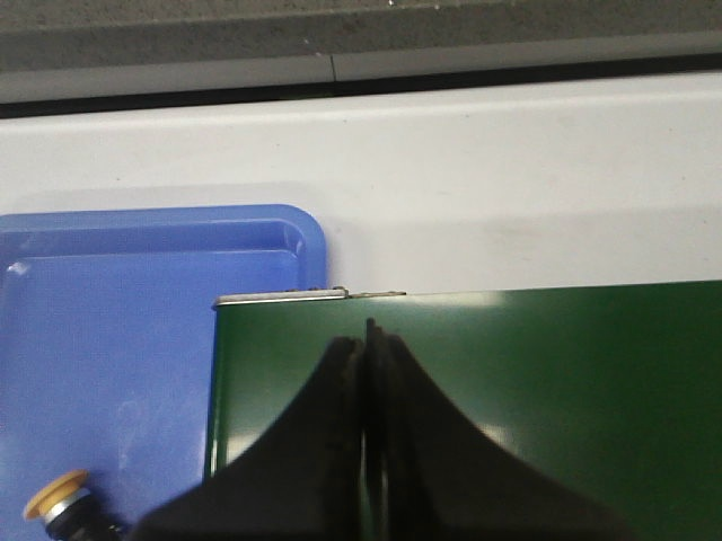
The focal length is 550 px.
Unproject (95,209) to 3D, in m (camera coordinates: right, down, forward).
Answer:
(-0.203, -0.028, 0.423)

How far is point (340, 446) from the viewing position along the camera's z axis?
0.235 ft

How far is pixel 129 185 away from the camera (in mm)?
429

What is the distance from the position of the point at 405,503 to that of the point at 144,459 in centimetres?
33.8

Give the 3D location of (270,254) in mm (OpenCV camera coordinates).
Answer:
(-66, 6, 397)

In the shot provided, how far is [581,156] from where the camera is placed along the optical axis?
41.3 centimetres

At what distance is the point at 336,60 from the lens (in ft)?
1.363

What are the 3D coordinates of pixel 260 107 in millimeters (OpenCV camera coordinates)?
(-83, -112, 451)

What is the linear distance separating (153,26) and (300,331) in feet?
0.741

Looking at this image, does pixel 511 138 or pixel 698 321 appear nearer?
pixel 698 321

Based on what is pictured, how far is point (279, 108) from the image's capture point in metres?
0.450

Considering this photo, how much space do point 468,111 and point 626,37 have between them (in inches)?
4.76

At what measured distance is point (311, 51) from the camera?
393 millimetres

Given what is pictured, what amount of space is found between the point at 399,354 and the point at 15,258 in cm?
39.7

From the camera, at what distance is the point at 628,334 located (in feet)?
0.980

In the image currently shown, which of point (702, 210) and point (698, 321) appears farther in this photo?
point (702, 210)

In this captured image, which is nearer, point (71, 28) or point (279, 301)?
point (279, 301)

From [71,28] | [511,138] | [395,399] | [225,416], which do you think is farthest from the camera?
[511,138]

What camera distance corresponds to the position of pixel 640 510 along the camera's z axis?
27.0 cm

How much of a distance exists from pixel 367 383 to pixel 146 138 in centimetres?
39.2

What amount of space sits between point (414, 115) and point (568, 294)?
0.198 metres

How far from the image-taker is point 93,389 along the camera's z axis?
37.4 cm

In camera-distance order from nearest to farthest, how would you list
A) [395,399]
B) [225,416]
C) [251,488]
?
[251,488] → [395,399] → [225,416]
